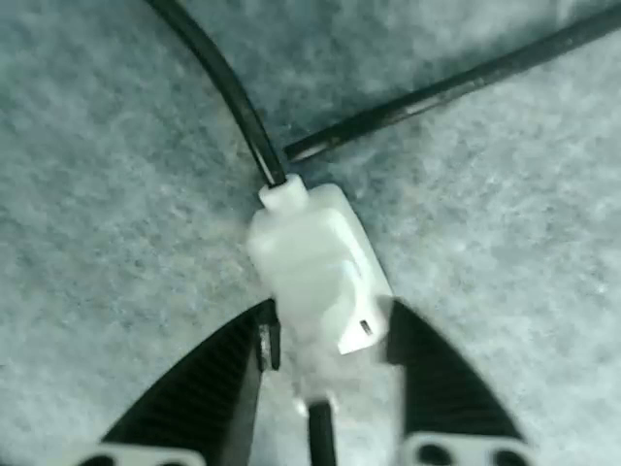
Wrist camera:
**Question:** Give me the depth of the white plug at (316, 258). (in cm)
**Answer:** 11 cm

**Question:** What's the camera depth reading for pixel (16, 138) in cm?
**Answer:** 12 cm

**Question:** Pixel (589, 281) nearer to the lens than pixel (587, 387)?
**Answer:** Yes

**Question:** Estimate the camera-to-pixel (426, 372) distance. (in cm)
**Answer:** 10 cm

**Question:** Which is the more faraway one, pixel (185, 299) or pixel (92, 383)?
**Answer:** Pixel (92, 383)

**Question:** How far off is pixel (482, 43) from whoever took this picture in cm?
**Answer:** 10 cm

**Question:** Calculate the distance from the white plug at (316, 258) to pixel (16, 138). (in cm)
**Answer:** 9 cm

